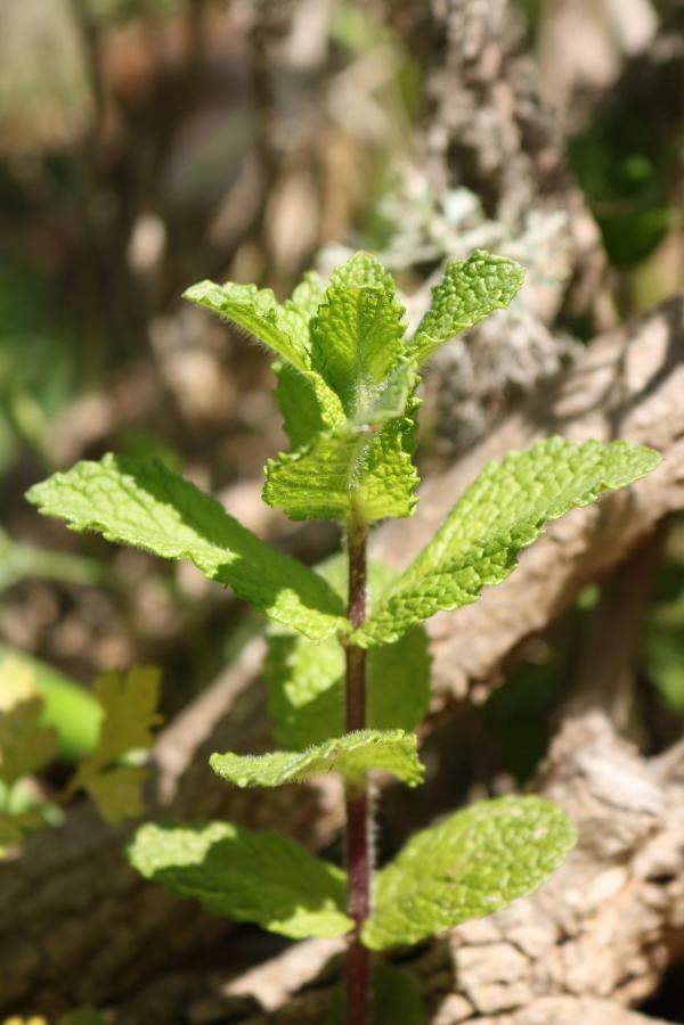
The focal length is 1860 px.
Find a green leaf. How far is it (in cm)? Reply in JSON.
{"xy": [189, 535], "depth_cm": 21.7}
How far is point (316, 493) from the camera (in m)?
0.21
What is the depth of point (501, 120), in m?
0.29
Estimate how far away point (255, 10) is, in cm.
32.4
